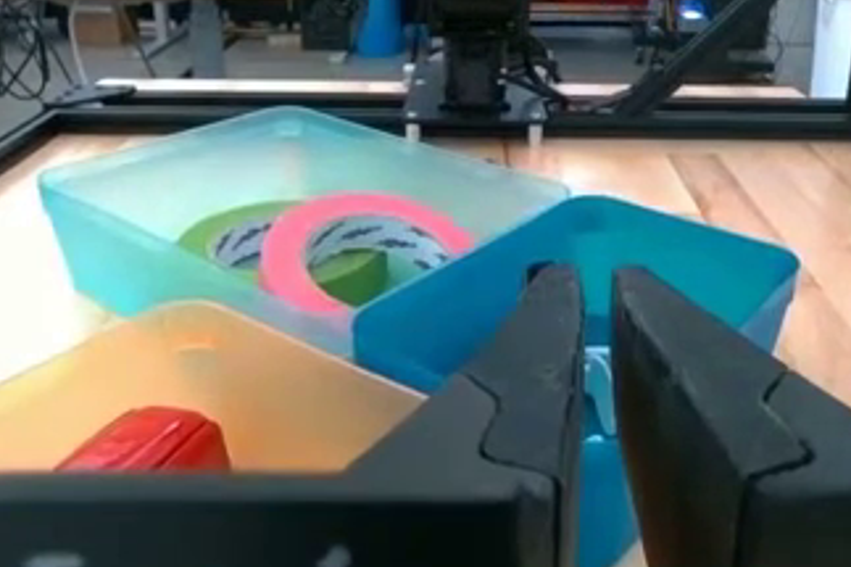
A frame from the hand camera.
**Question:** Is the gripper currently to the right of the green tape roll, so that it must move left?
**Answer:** yes

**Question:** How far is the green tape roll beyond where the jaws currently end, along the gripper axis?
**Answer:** 14.3 in

